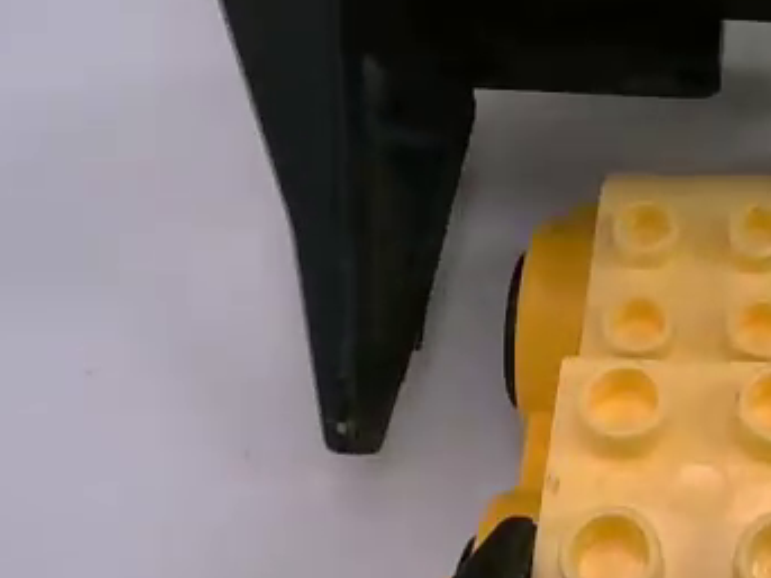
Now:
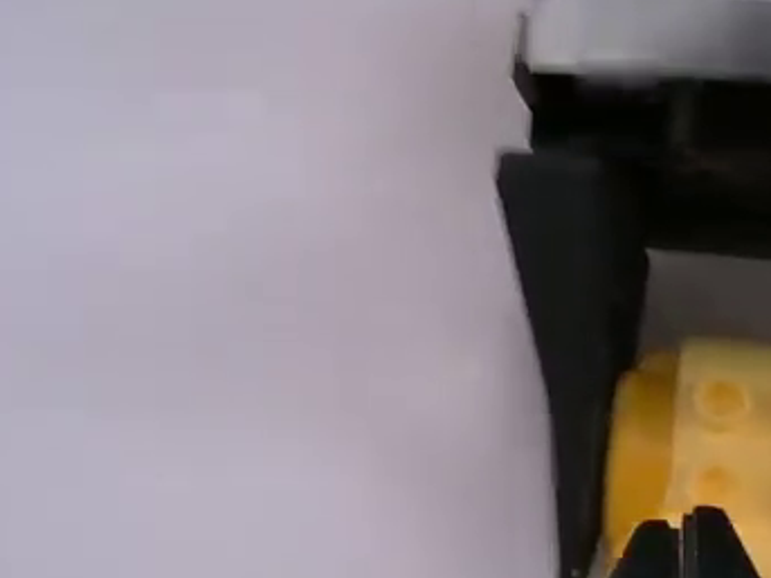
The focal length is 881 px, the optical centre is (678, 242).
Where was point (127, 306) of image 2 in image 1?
out of view
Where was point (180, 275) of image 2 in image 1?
[50, 151]
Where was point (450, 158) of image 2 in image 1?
hidden
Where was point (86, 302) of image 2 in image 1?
out of view
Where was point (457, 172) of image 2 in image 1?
hidden
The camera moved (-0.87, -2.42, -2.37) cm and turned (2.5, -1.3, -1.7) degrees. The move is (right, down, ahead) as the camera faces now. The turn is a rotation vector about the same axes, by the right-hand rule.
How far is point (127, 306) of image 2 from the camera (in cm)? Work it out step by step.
Same point in image 1: out of view, so can't triangulate
Estimated depth: about 21.5 cm
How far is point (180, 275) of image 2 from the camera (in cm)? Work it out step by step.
Same point in image 1: (50, 151)
Lens distortion: too large to triangulate
Estimated depth: about 22.1 cm
